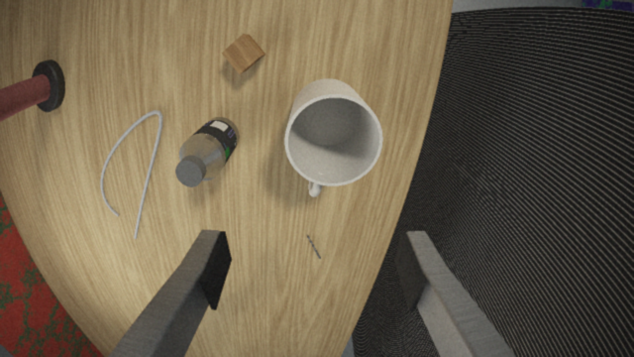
distance camera to the bottle near (x=207, y=152): 0.27 meters
the spot at (x=503, y=317) depth (from camera): 0.38 meters
the mug near (x=332, y=135) depth from viewpoint: 0.35 meters
camera-to-cube near (x=243, y=53) distance: 0.27 meters
the spot at (x=122, y=83) z-depth: 0.31 meters
sensor-to-spot at (x=602, y=87) distance: 0.22 meters
distance between the bottle near (x=207, y=152) and the cube near (x=243, y=53): 0.12 meters
the spot at (x=566, y=55) z distance from camera: 0.28 meters
